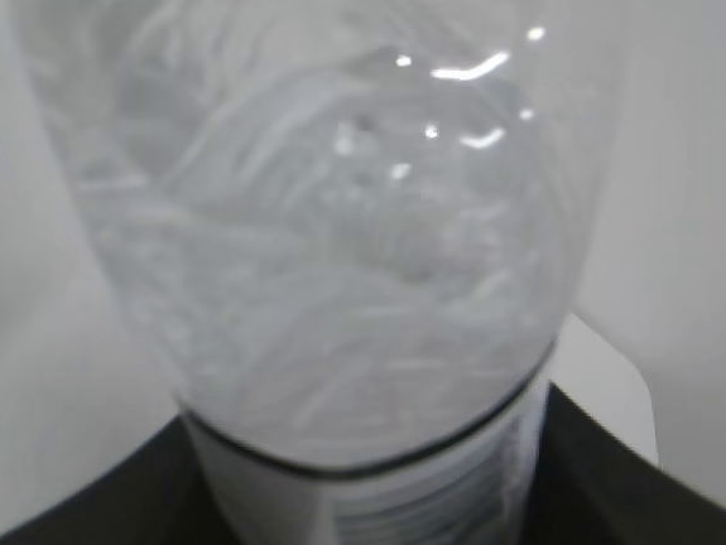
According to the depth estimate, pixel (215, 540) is eighty-eight millimetres from the camera.
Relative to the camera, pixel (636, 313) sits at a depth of five hundred twenty-eight millimetres.
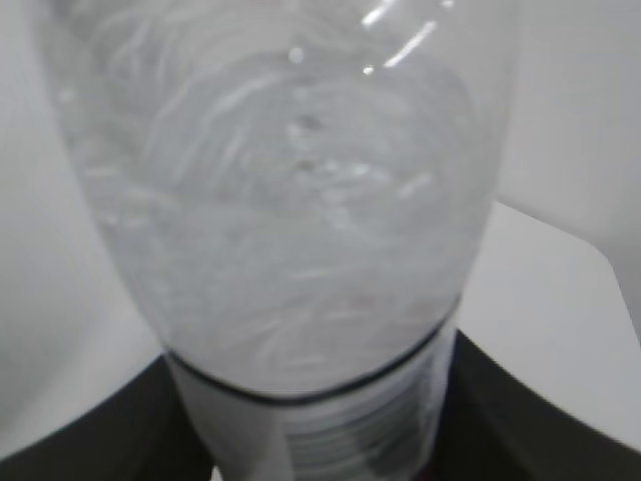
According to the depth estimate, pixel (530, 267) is four hundred sixty-three millimetres from the camera.
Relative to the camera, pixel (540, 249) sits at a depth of four hundred ninety-one millimetres.
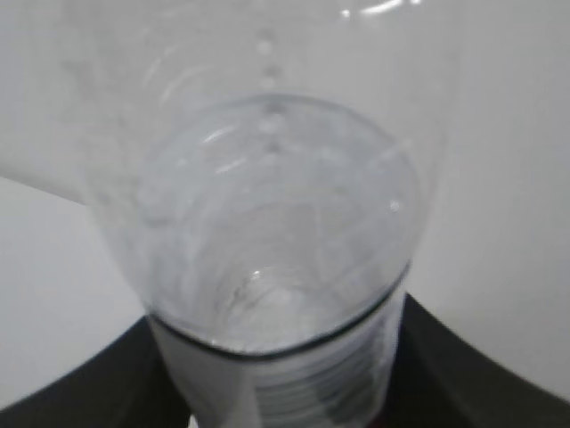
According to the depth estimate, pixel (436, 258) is five hundred eighteen millimetres from the camera.
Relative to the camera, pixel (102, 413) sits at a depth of sixty-one millimetres.
